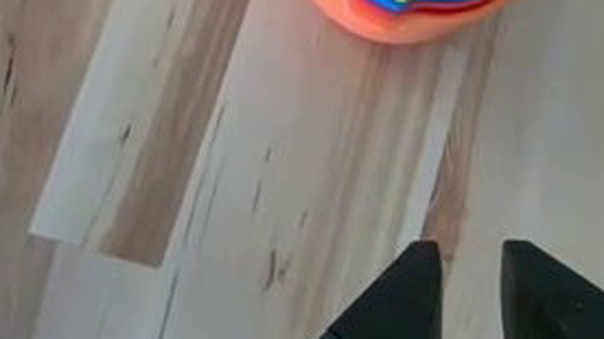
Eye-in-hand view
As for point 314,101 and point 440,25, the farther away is point 314,101.
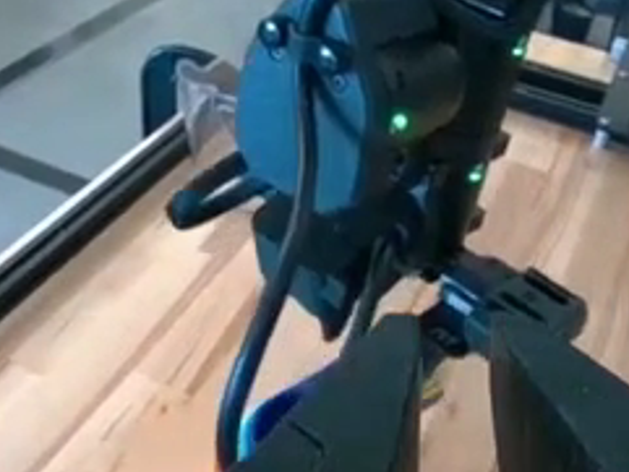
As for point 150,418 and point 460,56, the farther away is point 150,418.
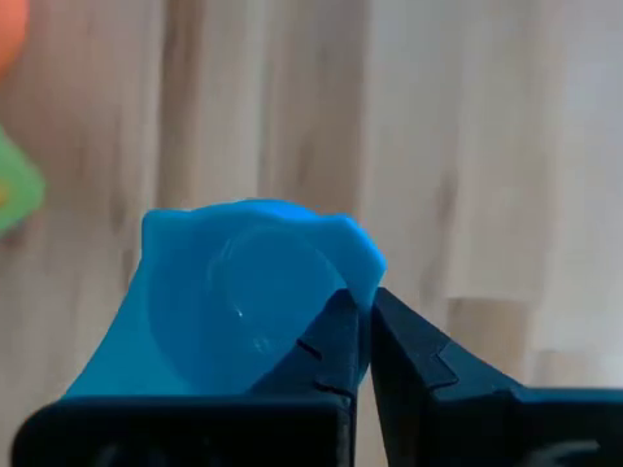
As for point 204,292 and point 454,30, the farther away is point 454,30.
